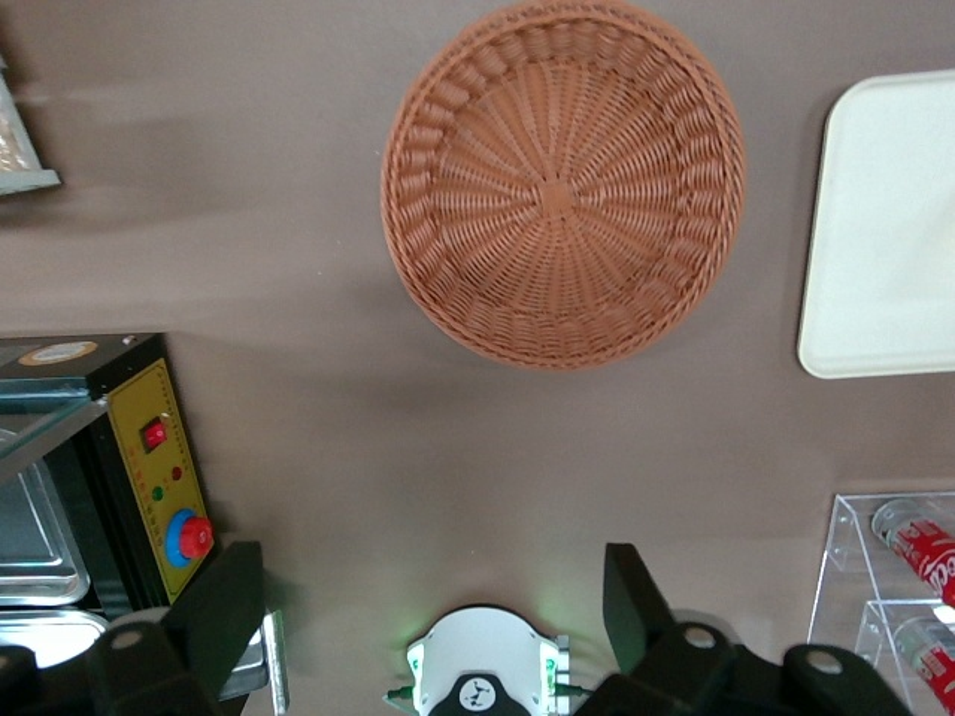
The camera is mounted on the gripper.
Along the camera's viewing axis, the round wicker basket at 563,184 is 50.5 cm out.
